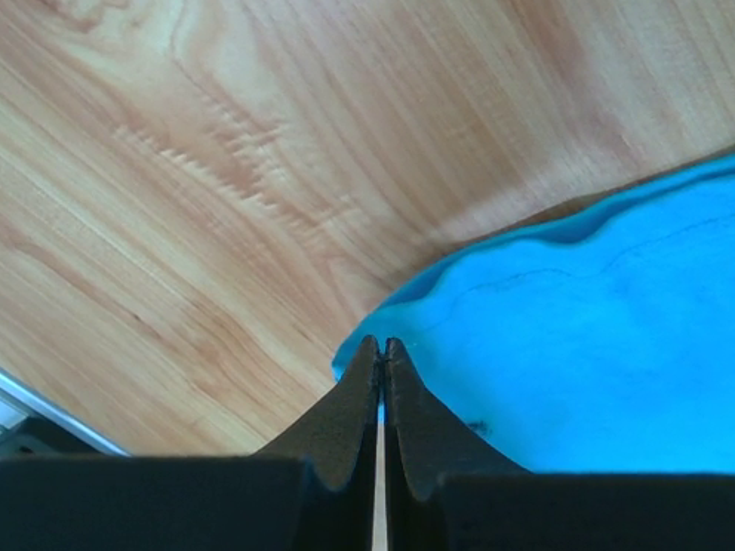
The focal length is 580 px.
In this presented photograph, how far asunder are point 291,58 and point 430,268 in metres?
0.069

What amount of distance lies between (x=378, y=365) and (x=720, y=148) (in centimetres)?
9.3

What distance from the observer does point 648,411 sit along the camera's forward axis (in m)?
0.186

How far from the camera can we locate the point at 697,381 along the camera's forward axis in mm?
172

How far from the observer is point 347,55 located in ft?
0.438

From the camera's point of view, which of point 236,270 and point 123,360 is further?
point 123,360

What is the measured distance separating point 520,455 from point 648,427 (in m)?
0.047

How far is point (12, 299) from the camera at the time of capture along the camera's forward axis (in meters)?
0.217

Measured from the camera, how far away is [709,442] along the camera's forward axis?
189 mm

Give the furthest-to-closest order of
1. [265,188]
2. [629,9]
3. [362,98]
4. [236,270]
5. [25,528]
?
[236,270] → [265,188] → [362,98] → [629,9] → [25,528]

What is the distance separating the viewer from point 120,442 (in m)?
0.270

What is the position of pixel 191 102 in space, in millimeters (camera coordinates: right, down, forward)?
(-45, -44, 149)

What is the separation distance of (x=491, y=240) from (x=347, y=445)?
89 millimetres

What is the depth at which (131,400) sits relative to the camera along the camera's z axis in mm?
245

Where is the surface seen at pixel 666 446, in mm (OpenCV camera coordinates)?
(103, 59, 195)

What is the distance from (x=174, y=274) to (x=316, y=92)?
0.084 meters

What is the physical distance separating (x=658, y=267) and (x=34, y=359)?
0.234m

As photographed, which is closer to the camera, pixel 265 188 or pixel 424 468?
pixel 424 468

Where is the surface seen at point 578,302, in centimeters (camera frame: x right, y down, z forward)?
(6.0, 0.8, 16.1)

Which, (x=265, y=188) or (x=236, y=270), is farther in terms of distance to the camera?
(x=236, y=270)

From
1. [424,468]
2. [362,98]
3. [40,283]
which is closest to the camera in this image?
[424,468]

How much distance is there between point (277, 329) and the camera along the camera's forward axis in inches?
7.81

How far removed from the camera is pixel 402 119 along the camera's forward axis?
0.140 m
